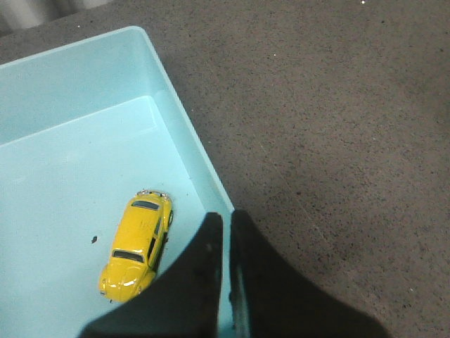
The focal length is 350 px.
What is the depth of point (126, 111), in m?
0.418
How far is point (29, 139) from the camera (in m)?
0.395
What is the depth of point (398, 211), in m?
0.376
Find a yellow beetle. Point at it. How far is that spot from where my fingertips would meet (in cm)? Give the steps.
Where the fingertips would meet: pixel (224, 253), depth ≈ 11.6 cm
Yellow beetle: pixel (129, 272), depth ≈ 30.2 cm
Forward = object depth - fingertip depth = 30.2 - 11.6 = 18.6 cm
Right of the fingertips ≈ -8.3 cm
Down from the fingertips ≈ 6.9 cm
Total distance = sqrt(forward^2 + right^2 + down^2) = sqrt(18.6^2 + (-8.3)^2 + 6.9^2) = 21.5 cm
